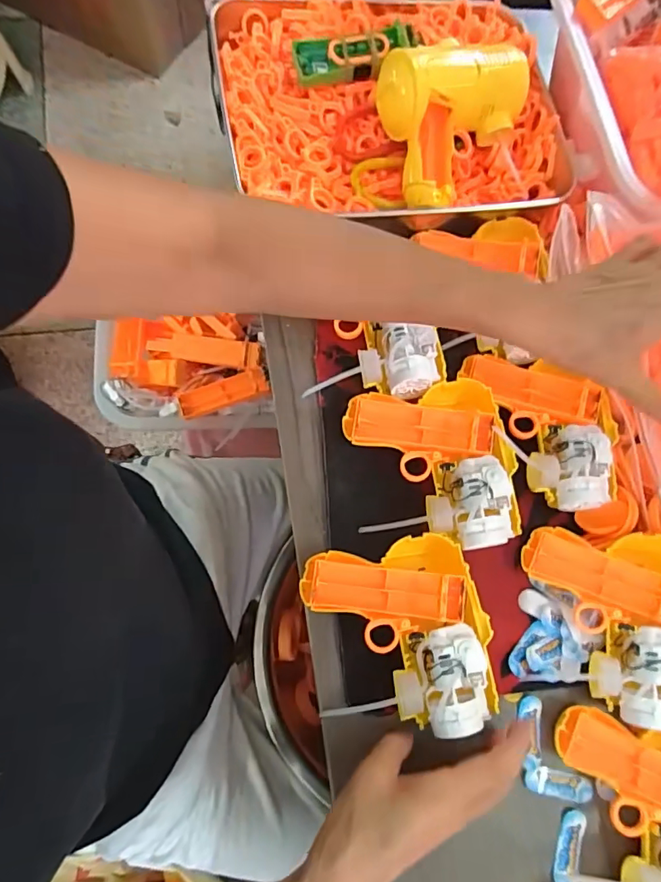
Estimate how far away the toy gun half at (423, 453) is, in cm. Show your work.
Opposite edges: (349, 441), (512, 441)
Real size ≈ 12.7 cm
Apparent size = 512 − 349 = 163 px
Focal length ≈ 490 px
Distance = focal length × real size / apparent size = 490 × 12.7 / 163 = 38.2 cm
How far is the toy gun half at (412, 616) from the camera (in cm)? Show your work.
Opposite edges: (437, 534), (437, 738)
Real size ≈ 14.4 cm
Apparent size = 738 − 534 = 204 px
Distance = focal length × real size / apparent size = 490 × 14.4 / 204 = 34.6 cm
